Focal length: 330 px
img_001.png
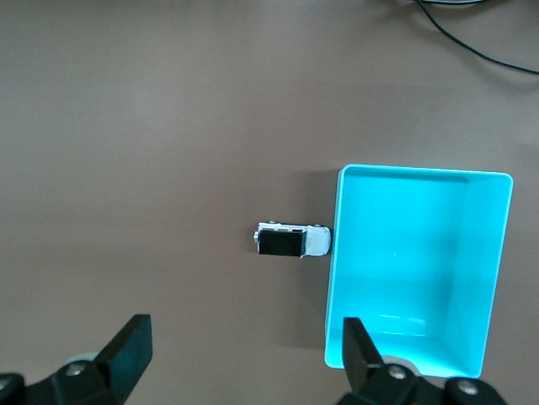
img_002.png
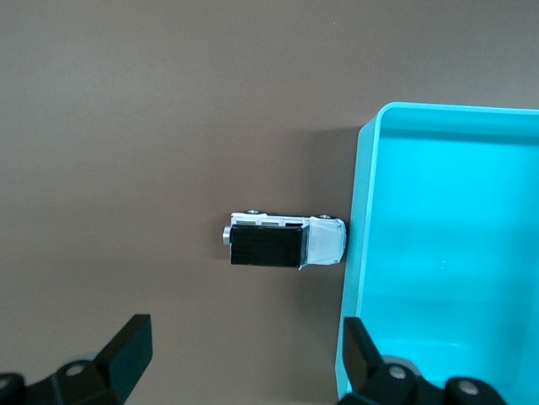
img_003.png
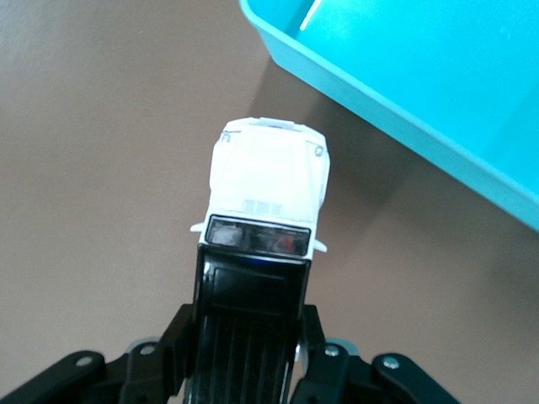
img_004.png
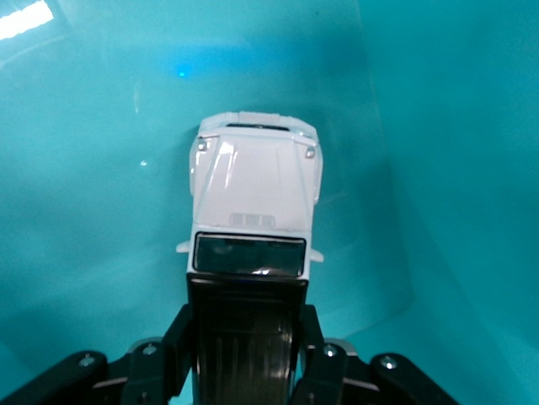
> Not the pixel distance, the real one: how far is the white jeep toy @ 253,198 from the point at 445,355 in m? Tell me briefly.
I get 0.155m.
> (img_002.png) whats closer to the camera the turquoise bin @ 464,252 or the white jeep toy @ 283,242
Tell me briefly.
The white jeep toy is closer.
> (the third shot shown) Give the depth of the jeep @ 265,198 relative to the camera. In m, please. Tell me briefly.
Close to 0.129m.
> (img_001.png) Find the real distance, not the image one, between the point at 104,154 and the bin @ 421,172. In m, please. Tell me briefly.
0.544m or so.
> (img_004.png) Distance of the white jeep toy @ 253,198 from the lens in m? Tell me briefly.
Roughly 0.124m from the viewpoint.
